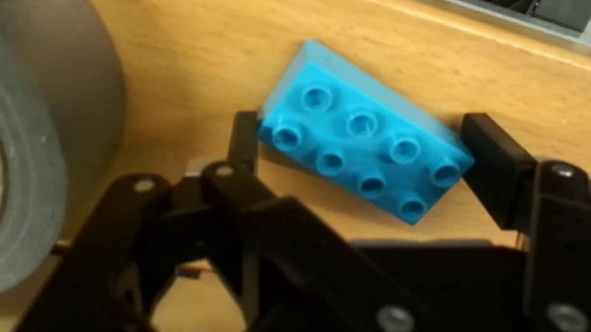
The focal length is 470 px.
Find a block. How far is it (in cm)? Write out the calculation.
Pixel: (359, 139)
Endpoints: (335, 184), (395, 92)
Span in pixels = √((395 - 335)² + (184 - 92)²) = 110 px
True span ≈ 3.6 cm
Distance = focal length × true span / span in pixels = 470 × 3.6 / 110 = 15.4 cm
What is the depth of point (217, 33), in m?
0.16
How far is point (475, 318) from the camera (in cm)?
7.7
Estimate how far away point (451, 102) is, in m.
0.16
